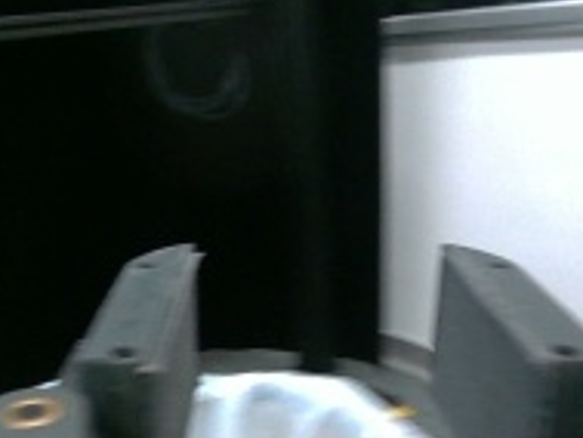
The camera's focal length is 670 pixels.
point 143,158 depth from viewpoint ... 57.4 inches
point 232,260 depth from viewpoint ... 65.9 inches
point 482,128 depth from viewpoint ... 63.2 inches
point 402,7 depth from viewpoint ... 65.3 inches
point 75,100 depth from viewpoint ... 51.9 inches
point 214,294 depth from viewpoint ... 65.6 inches
